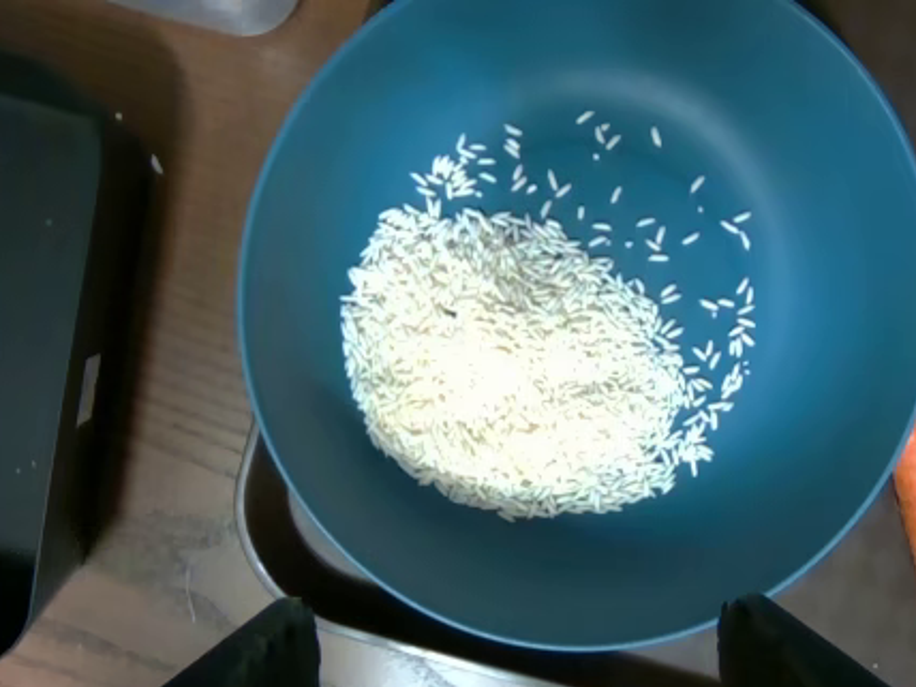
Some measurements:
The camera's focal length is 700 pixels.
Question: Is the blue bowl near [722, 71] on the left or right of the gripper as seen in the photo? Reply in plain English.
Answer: Right for the blue bowl.

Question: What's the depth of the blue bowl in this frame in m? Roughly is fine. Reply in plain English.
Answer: Its depth is about 0.21 m.

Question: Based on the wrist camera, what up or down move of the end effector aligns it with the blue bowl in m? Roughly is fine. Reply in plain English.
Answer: Estimate: 0.07 m up.

